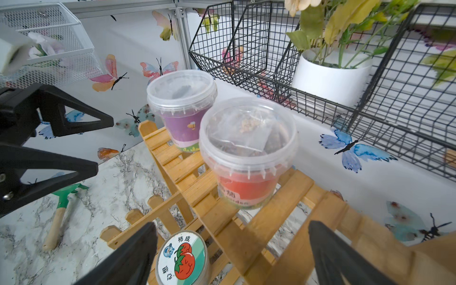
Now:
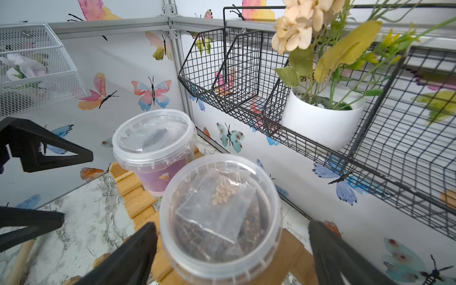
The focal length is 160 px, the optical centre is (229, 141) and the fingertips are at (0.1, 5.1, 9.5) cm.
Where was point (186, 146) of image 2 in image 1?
[211, 97]
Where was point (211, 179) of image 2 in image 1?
[237, 116]
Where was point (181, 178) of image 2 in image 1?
[211, 116]
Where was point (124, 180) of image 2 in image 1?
[152, 138]
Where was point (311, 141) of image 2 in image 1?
[320, 98]
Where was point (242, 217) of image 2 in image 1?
[265, 139]
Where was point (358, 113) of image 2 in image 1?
[366, 71]
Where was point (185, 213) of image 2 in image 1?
[219, 136]
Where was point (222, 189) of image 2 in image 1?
[247, 122]
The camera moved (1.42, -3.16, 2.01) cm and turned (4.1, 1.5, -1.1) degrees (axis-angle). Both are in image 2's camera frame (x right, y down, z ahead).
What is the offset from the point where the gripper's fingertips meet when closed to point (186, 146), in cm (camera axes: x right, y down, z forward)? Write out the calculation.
Match in image 1: (211, 97)
Lens distortion: small, but non-square pixels can throw off triangulation
Estimated depth ≈ 13.4 cm
Right of the camera = (x - centre x) * depth / focal length = (186 - 229) * 13.4 / 160 = -3.6 cm
Down from the camera = (y - centre y) * depth / focal length = (146 - 141) * 13.4 / 160 = 0.4 cm
From the fingertips = (right, down, depth) - fingertips = (-3.6, 0.4, 13.4) - (0.1, 5.1, 9.5) = (-3.7, -4.7, 3.9) cm
Is that point where the fingertips would close? no
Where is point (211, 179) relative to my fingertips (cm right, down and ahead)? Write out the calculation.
Match in image 1: (237, 116)
Lens distortion: small
Without the rotation = (237, 116) rotated by (-4.1, -1.5, 1.1) degrees = (233, 128)
Parallax in y = 128 - 179 = -51 px
Pixels from centre = 128 - 141 = -13 px
Depth = (focal length * move down - pixels from centre * move ahead) / parallax = (160 * (-3.16) - (-13) * 2.01) / (-51) = (-505.6 - (-26.13)) / (-51) = -479.47 / (-51) = 9.4 cm
Right of the camera = (x - centre x) * depth / focal length = (211 - 229) * 9.4 / 160 = -1.1 cm
Down from the camera = (y - centre y) * depth / focal length = (179 - 141) * 9.4 / 160 = 2.2 cm
From the fingertips = (right, down, depth) - fingertips = (-1.1, 2.2, 9.4) - (0.1, 5.1, 9.5) = (-1.2, -2.9, -0.1) cm
Is that point where the fingertips would close? no
